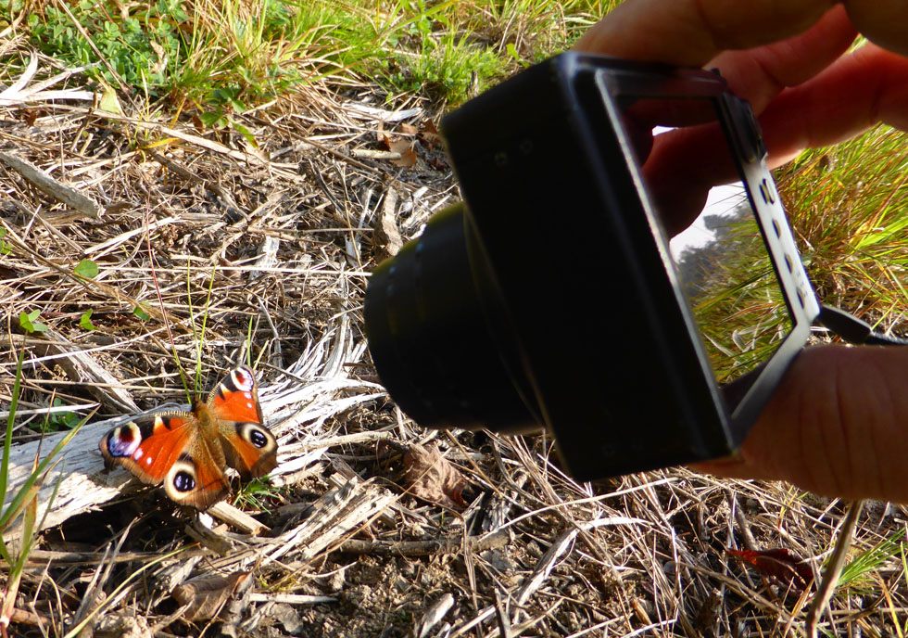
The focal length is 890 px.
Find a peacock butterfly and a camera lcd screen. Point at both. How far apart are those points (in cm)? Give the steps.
Peacock butterfly: pixel (198, 444), depth: about 27.1 cm
Camera lcd screen: pixel (709, 233), depth: about 21.4 cm
Gap in the image plane: about 15.2 cm
Depth gap = 27.1 - 21.4 = 5.7 cm
Distance = sqrt(gap in the image plane^2 + depth gap^2) = sqrt(15.2^2 + 5.7^2) = 16.2 cm
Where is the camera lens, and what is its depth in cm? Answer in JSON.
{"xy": [446, 333], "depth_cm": 18.2}
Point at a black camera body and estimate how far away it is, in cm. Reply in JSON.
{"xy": [584, 272], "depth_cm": 15.7}
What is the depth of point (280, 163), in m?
0.402
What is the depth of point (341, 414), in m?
0.317
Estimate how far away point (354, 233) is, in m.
0.387
